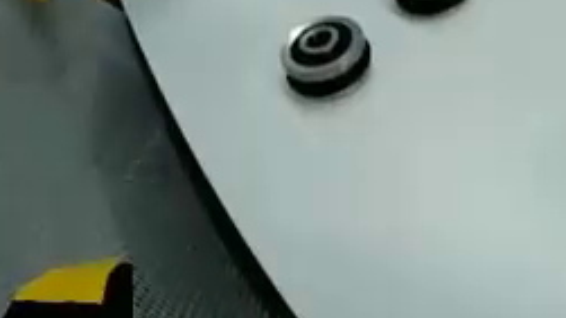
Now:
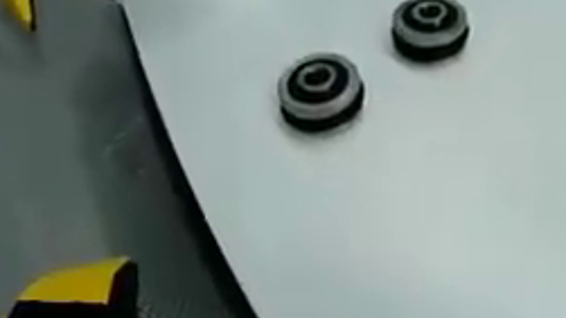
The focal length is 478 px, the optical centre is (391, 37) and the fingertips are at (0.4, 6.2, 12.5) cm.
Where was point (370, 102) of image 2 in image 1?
[377, 60]
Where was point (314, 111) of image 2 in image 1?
[319, 73]
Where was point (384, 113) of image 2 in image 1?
[391, 71]
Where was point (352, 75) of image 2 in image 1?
[356, 34]
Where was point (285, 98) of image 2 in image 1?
[288, 63]
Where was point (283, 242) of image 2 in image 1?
[295, 212]
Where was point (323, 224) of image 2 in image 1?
[338, 189]
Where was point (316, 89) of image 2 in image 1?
[319, 50]
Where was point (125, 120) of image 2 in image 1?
[143, 139]
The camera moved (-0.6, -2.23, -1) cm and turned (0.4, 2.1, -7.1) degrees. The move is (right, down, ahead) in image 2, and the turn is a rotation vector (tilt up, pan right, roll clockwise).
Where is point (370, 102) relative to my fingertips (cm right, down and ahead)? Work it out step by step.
Match in image 1: (377, 60)
Lens distortion: small
Corrected for the turn = (377, 60) rotated by (-0.4, -2.1, 7.1) degrees = (357, 60)
Shift in y = 60 - 102 = -42 px
Pixels from centre = 60 - 37 = 23 px
Depth = (focal length × move down - pixels from centre × move ahead) / shift = (478 × (-2.23) - 23 × (-1)) / (-42) = (-1065.94 - (-23)) / (-42) = -1042.94 / (-42) = 24.8 cm
Right of the camera = (x - centre x) × depth / focal length = (370 - 391) × 24.8 / 478 = -1.1 cm
Down from the camera = (y - centre y) × depth / focal length = (102 - 37) × 24.8 / 478 = 3.4 cm
From the fingertips = (right, down, depth) - fingertips = (-1.1, 3.4, 24.8) - (0.4, 6.2, 12.5) = (-1.5, -2.8, 12.3) cm
Between the fingers? no
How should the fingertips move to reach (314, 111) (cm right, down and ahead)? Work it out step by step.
Match in image 1: (319, 73)
Lens distortion: small
Corrected for the turn = (319, 73) rotated by (-0.4, -2.1, 7.1) degrees = (297, 66)
Shift in y = 66 - 111 = -45 px
Pixels from centre = 66 - 37 = 29 px
Depth = (focal length × move down - pixels from centre × move ahead) / shift = (478 × (-2.23) - 29 × (-1)) / (-45) = (-1065.94 - (-29)) / (-45) = -1036.94 / (-45) = 23.0 cm
Right of the camera = (x - centre x) × depth / focal length = (314 - 391) × 23.0 / 478 = -3.7 cm
Down from the camera = (y - centre y) × depth / focal length = (111 - 37) × 23.0 / 478 = 3.6 cm
From the fingertips = (right, down, depth) - fingertips = (-3.7, 3.6, 23.0) - (0.4, 6.2, 12.5) = (-4.1, -2.6, 10.5) cm
Between the fingers? no
